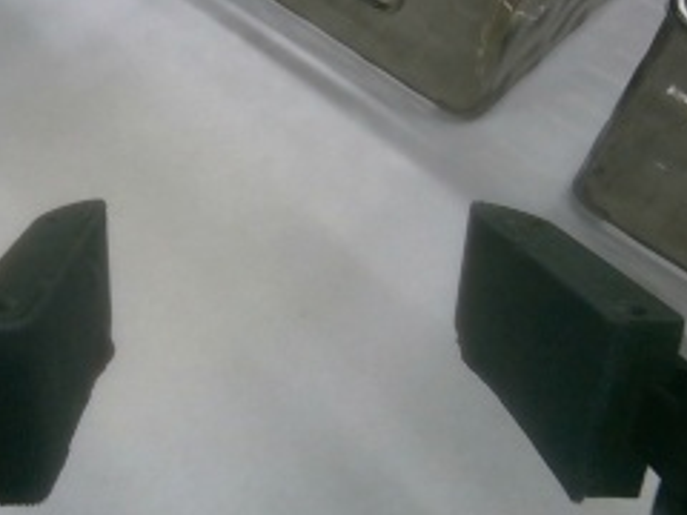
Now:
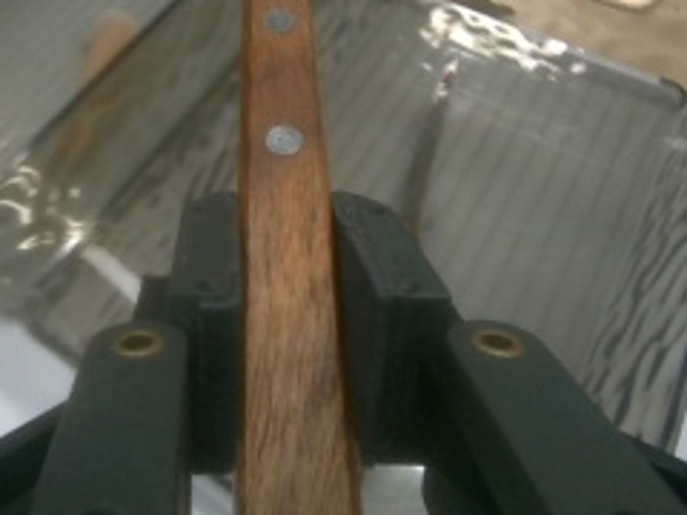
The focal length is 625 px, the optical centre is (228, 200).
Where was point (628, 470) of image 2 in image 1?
on the gripper
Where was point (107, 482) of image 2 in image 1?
on the gripper
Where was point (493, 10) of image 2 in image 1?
out of view
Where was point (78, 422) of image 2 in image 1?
on the gripper
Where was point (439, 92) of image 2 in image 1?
out of view
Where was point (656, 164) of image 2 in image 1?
out of view
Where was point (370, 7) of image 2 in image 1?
out of view
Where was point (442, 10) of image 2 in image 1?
out of view
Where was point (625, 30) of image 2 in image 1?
out of view
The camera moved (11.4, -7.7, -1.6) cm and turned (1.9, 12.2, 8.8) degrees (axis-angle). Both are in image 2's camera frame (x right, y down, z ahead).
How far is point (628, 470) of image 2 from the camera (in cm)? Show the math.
Same point in image 1: it moves with the camera, so can't triangulate
Depth by eye ≈ 5.1 cm
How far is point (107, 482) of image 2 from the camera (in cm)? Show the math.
Same point in image 1: it moves with the camera, so can't triangulate
Depth by eye ≈ 5.1 cm
